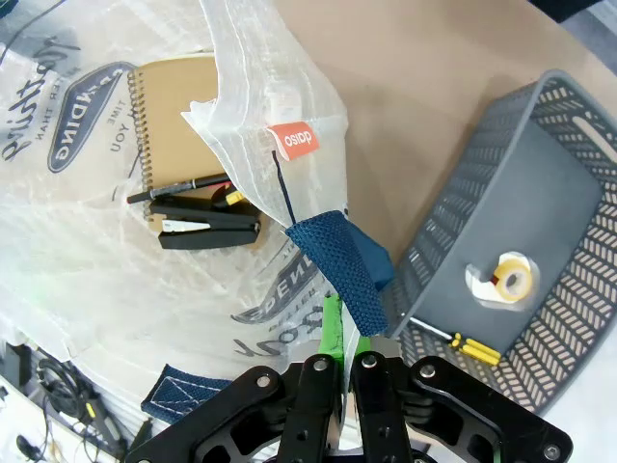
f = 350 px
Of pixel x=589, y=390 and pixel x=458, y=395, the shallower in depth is pixel x=458, y=395.
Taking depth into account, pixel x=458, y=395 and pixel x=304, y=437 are 2 inches apart.
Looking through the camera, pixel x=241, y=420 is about 3 inches away.
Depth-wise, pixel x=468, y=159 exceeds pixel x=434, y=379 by 9 inches.
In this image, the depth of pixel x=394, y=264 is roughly 16 inches.
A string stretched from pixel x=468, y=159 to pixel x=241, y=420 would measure 13 inches.
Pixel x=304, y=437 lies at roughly 3 inches from the camera.
